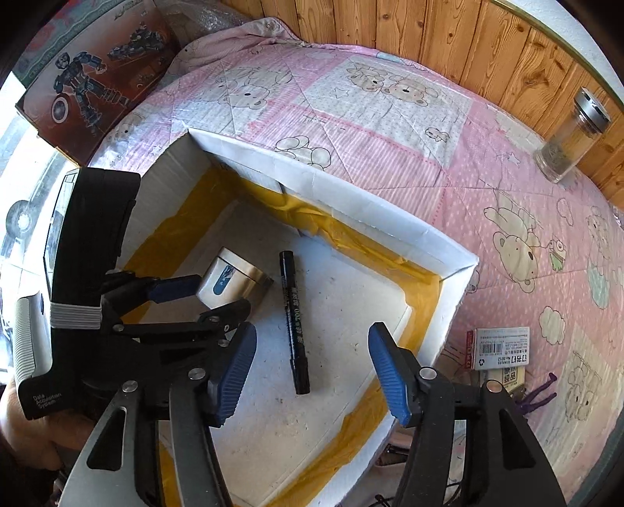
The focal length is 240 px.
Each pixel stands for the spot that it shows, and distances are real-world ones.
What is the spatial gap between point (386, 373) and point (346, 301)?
133 mm

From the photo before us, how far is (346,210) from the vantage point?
13.4 cm

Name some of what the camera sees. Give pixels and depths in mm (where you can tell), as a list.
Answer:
- black marker [295,324]: 207 mm
- metal lid [592,110]
- small white staple box [499,347]: 155 mm
- white cardboard box [351,203]: 126 mm
- toy carton [90,78]
- blue label [222,282]: 191 mm

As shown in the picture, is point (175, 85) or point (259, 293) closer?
point (259, 293)

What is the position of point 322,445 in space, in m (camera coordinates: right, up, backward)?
(0.011, -0.175, -0.184)

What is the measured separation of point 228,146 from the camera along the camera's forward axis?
0.477 ft

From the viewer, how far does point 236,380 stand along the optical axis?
0.083 m

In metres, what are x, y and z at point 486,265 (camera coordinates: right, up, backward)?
(0.192, 0.000, -0.213)

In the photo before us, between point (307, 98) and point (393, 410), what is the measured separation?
0.394 meters

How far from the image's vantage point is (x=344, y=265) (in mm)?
229

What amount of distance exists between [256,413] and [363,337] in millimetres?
130

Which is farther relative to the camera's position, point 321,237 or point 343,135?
point 343,135

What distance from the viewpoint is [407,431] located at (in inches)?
7.02

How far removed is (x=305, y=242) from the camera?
240mm

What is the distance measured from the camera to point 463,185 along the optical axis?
0.794 feet

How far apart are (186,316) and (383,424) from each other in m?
0.222

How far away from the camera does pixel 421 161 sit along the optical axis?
0.256 m

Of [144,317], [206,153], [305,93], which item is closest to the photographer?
[206,153]
